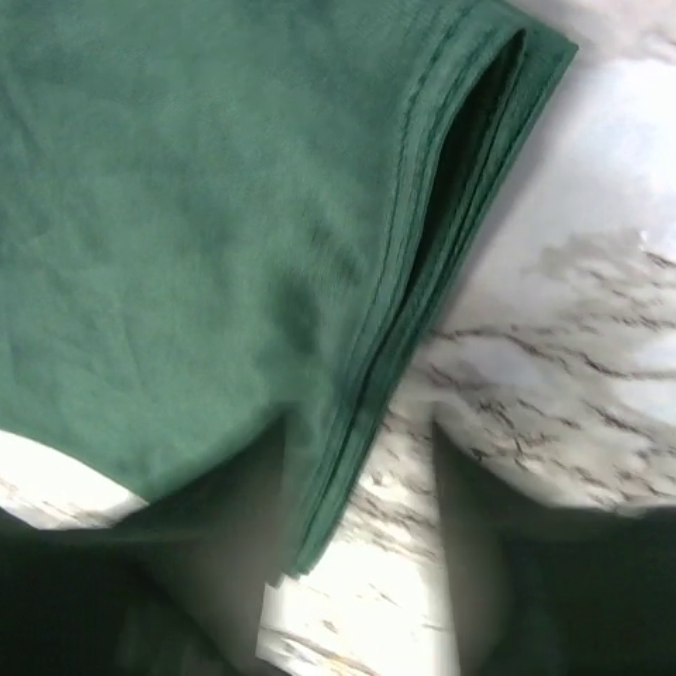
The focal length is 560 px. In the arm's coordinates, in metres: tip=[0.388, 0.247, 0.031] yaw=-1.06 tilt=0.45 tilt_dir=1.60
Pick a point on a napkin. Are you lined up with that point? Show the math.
Napkin: pixel (165, 211)
Going straight down, the gripper lands at: (367, 398)
Gap right in the image ≈ -0.055 m
Gap up in the image ≈ 0.047 m
Image right, in the arm's axes = (cos(yaw), sin(yaw)) = (cos(-1.06), sin(-1.06)) = (0.489, -0.872)
Image up, in the arm's axes = (-sin(yaw), cos(yaw)) = (0.872, 0.489)
Move = gap right · image right + gap up · image up = -0.055 · (0.489, -0.872) + 0.047 · (0.872, 0.489) = (0.014, 0.071) m
New position = tip + move = (0.388, 0.247) + (0.014, 0.071) = (0.402, 0.318) m
Length of the move = √(0.014² + 0.071²) = 0.072 m
Lined up (within 0.02 m)? 0.072 ≥ 0.02, so no
